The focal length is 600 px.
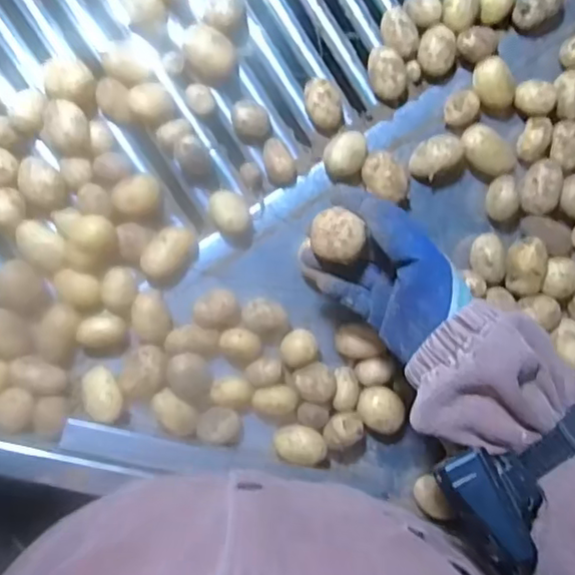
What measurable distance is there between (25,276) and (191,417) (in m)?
0.187

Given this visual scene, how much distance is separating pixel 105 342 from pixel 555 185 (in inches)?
17.02

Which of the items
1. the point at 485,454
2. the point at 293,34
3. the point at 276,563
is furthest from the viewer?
the point at 293,34

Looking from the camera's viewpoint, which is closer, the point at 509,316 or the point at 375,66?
the point at 509,316

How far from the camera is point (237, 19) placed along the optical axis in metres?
0.531

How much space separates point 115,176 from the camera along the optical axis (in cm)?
52.2

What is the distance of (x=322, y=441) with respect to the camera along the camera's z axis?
1.784 feet

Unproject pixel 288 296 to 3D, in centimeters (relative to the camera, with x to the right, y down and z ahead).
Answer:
(0.1, 0.8, 56.8)

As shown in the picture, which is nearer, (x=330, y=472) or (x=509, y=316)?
(x=509, y=316)

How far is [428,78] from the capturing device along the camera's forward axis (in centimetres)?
56.5

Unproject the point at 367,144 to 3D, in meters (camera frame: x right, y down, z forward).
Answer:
(0.074, -0.132, 0.559)

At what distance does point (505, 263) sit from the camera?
581mm

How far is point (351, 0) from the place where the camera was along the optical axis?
0.563 m

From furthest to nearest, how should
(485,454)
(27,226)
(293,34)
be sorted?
(293,34) → (27,226) → (485,454)

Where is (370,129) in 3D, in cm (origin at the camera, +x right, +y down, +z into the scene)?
(7.7, -14.7, 56.6)

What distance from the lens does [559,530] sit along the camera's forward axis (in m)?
0.338

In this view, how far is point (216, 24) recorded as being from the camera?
0.518 metres

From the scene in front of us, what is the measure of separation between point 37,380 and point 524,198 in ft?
1.518

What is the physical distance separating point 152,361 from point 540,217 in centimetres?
38.4

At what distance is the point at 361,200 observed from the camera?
0.450 meters

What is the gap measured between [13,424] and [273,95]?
0.366 m

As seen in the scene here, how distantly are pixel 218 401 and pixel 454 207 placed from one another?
29.2 cm

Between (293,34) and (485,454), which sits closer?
(485,454)
